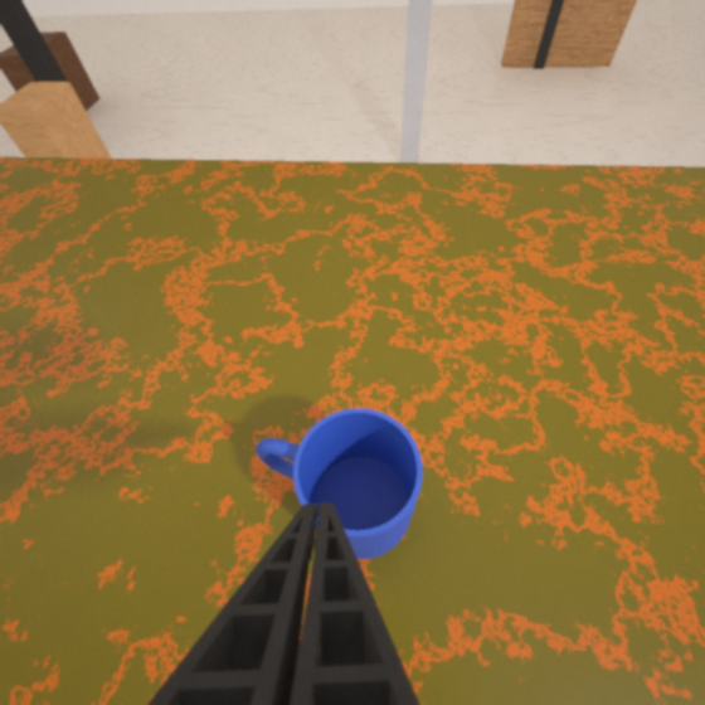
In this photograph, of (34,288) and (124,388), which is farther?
(34,288)

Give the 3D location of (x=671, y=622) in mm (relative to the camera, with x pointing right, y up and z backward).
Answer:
(194, -164, -235)

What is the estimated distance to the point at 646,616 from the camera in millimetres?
238

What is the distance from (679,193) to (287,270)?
1.620 feet

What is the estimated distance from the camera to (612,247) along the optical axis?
0.431 m

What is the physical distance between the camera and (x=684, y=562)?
0.253 metres

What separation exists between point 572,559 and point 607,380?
155mm

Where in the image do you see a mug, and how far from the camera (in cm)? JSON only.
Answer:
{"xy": [355, 475], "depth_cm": 29.3}

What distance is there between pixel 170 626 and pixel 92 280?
1.211 ft

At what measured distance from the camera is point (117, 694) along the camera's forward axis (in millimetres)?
228

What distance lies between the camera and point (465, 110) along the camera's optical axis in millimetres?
2246

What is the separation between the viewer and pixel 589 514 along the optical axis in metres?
0.273

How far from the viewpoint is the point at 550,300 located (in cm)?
39.0

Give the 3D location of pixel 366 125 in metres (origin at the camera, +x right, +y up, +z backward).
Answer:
(0.082, 1.290, -2.196)

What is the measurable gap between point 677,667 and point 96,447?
42.5 centimetres

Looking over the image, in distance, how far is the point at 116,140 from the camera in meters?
2.236

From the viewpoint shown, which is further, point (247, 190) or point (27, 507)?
point (247, 190)
